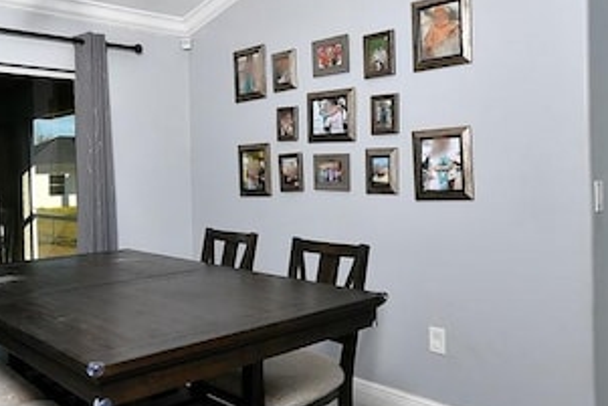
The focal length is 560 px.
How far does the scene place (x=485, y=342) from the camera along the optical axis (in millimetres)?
2733

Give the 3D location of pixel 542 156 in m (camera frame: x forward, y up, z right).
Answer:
(2.51, 0.20, 0.96)

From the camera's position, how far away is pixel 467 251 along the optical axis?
9.04 feet

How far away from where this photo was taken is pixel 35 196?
349 cm

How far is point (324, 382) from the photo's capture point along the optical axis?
1.97 m

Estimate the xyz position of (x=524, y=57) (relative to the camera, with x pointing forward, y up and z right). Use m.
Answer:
(2.53, 0.62, 0.90)

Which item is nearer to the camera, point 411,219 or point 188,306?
point 188,306

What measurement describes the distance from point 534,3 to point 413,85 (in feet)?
2.05

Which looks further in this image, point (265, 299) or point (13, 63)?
point (13, 63)

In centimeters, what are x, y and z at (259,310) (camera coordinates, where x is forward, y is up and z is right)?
(168, -32, -14)

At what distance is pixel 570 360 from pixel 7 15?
3.44 meters

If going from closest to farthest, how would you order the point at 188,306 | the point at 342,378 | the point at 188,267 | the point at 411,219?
the point at 188,306 < the point at 342,378 < the point at 188,267 < the point at 411,219

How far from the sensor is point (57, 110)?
3559 mm

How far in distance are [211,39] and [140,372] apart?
10.3ft

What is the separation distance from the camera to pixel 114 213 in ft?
11.7

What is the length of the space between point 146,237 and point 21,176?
3.16 ft

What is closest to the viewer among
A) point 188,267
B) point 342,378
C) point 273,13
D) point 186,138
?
point 342,378

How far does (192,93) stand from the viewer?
13.6 feet

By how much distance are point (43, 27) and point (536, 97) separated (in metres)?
2.82

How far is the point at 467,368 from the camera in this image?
9.16ft

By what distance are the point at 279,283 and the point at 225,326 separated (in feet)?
1.96

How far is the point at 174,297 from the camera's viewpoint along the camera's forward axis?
1.84 meters

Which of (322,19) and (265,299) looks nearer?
(265,299)
